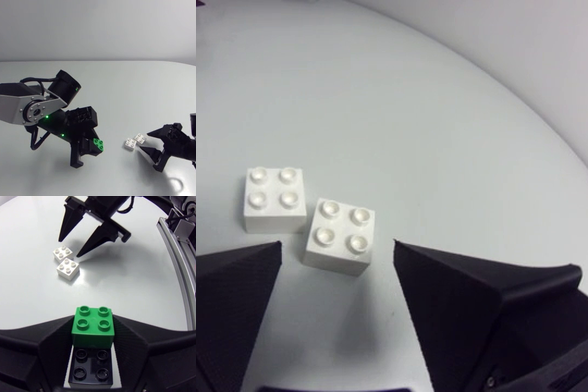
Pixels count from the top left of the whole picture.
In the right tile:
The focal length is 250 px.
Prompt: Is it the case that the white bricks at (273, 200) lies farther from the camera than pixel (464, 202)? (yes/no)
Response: no

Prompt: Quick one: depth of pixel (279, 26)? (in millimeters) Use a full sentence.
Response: In this image, the depth of pixel (279, 26) is roughly 328 millimeters.

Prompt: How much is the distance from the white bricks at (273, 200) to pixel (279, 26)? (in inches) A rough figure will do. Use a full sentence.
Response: In the real scene, the white bricks at (273, 200) and pixel (279, 26) are separated by 15 inches, point to point.

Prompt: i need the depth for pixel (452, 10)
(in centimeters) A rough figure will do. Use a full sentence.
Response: Pixel (452, 10) is at a depth of 53 centimeters.

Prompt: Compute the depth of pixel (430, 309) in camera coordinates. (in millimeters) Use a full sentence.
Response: Relative to the camera, pixel (430, 309) sits at a depth of 86 millimeters.

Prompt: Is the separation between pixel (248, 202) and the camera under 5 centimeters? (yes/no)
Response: no

